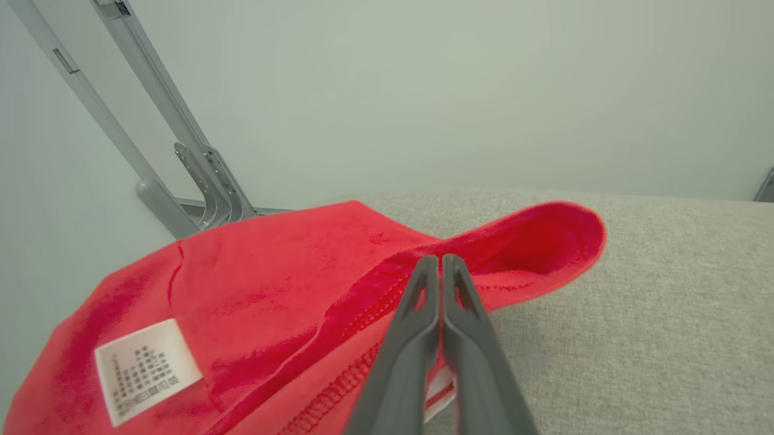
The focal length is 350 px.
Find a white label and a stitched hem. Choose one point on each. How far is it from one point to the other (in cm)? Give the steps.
White label: pixel (147, 371), depth ≈ 13.3 cm
Stitched hem: pixel (344, 327), depth ≈ 14.7 cm
Offset in the image plane ≈ 7.5 cm
Depth offset = 14.7 − 13.3 = 1.4 cm
Total distance = √(offset in the image plane² + depth offset²) = √(7.5² + 1.4²) = 7.6 cm
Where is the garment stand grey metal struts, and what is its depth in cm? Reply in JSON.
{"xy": [185, 159], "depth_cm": 69.1}
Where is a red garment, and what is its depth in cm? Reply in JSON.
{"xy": [257, 287], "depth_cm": 16.0}
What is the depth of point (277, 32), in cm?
51.3
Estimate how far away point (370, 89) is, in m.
0.54
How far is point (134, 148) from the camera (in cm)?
57.5
